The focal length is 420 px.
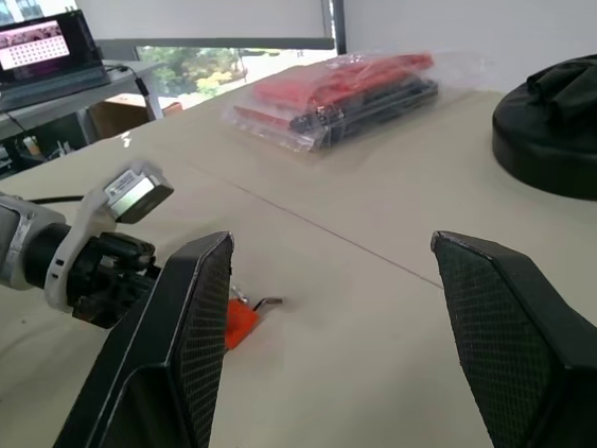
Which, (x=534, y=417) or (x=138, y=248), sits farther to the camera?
(x=138, y=248)

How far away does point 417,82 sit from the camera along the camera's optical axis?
0.591m

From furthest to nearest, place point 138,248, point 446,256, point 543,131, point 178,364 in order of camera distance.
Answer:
point 543,131 > point 138,248 > point 446,256 > point 178,364

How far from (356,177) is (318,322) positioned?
0.211 m

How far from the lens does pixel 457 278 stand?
0.297 ft

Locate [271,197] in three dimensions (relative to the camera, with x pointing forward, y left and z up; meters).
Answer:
(0.451, 0.029, 0.028)

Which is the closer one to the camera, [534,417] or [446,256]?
[534,417]

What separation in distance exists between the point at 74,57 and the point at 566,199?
1298mm

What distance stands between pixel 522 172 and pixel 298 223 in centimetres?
21.9

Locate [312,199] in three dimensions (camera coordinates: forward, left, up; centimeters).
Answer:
(43.6, -1.4, 2.6)

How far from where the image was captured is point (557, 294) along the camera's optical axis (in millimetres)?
68

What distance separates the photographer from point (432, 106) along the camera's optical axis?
601 millimetres

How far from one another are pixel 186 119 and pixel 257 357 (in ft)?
1.807

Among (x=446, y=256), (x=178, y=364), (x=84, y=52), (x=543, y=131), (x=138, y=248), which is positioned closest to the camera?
(x=178, y=364)

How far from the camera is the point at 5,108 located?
3.444ft

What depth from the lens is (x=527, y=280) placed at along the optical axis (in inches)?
2.80

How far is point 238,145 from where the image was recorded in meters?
0.591

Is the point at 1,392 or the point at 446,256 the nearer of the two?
the point at 446,256

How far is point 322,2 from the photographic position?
923 millimetres

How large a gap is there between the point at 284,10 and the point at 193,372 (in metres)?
1.055

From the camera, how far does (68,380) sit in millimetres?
283

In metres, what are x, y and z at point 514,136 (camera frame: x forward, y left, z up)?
(0.416, -0.210, 0.085)

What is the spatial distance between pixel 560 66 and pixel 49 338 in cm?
53.3
